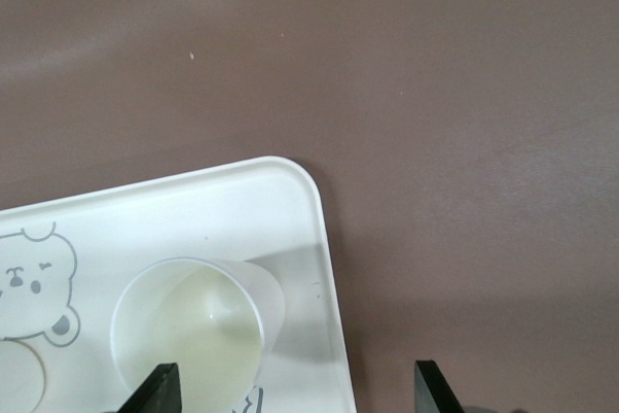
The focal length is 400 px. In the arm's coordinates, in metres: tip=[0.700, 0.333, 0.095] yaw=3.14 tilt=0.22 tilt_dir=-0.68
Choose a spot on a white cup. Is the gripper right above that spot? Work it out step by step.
White cup: at (208, 316)
Going straight down, the gripper lands at: (329, 318)
Gap right in the image ~ -0.083 m
Gap up in the image ~ 0.000 m
Image right, in the arm's axes = (cos(yaw), sin(yaw)) = (cos(3.14), sin(3.14)) = (-1.000, 0.002)
Image up, in the arm's axes = (-sin(yaw), cos(yaw)) = (-0.002, -1.000)
Move = gap right * image right + gap up * image up = -0.083 * (-1.000, 0.002) + 0.000 * (-0.002, -1.000) = (0.083, 0.000) m
New position = tip + move = (0.700, 0.333) + (0.083, 0.000) = (0.783, 0.333) m
Distance to move = sqrt(0.083**2 + 0.000**2) = 0.083 m
Lined up (within 0.02 m)? 0.083 >= 0.02, so no
